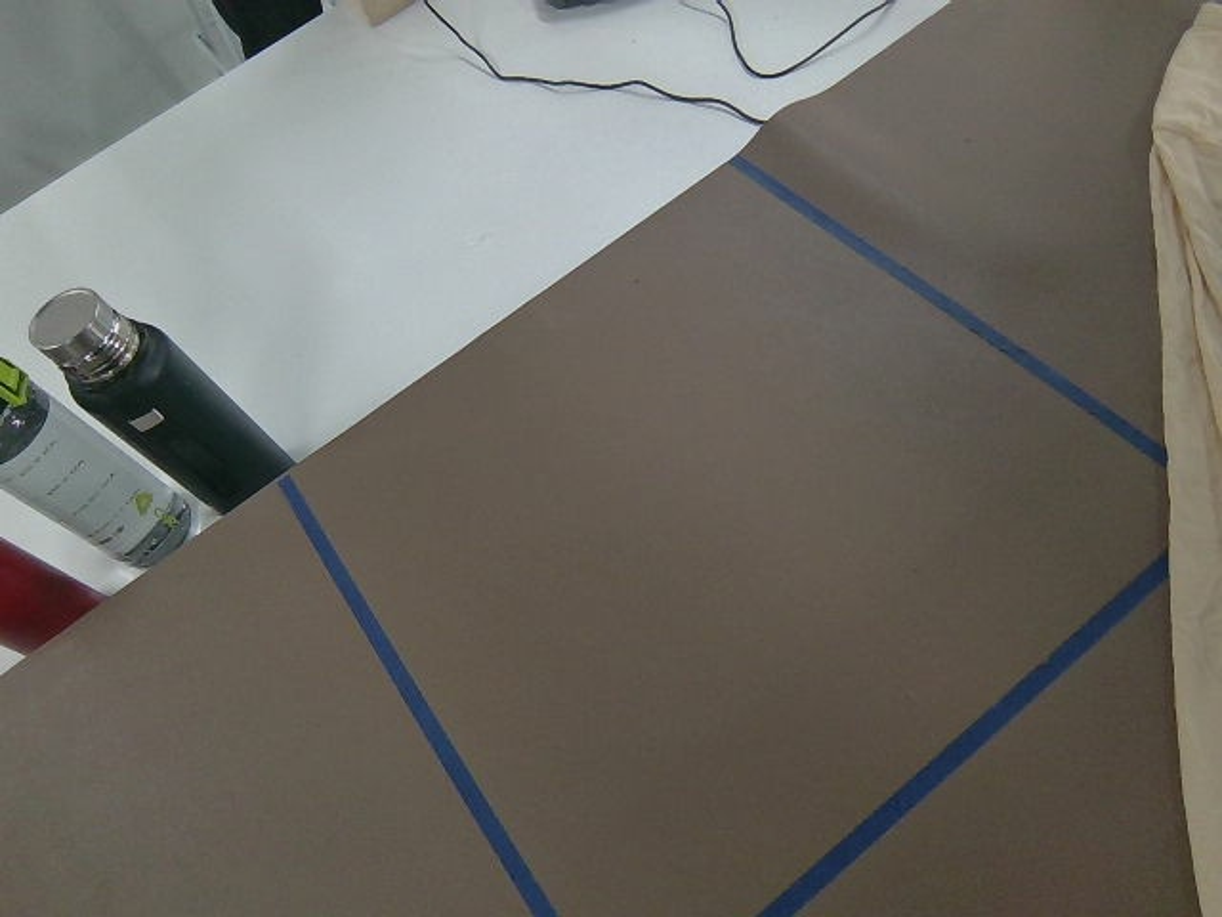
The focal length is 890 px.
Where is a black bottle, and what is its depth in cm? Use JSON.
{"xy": [128, 373], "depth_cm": 55.7}
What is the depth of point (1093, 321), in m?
0.531
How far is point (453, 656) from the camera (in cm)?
51.0
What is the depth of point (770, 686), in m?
0.463
